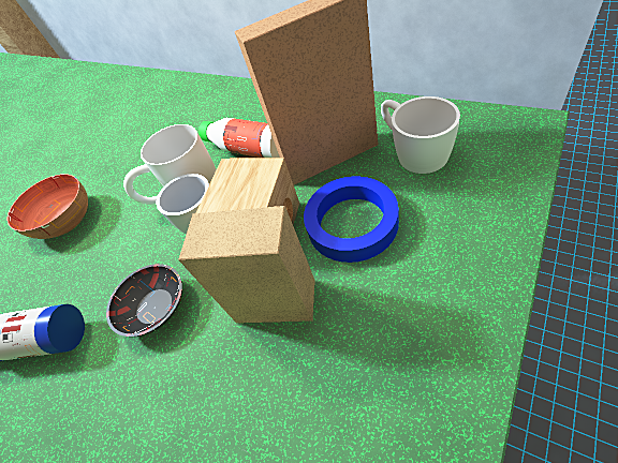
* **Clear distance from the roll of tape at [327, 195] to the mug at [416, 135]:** 1.8 in
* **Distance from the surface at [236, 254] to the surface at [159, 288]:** 7.8 in
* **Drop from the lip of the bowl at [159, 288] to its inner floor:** 0.8 in
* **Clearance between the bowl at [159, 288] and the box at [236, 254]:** 2.3 in
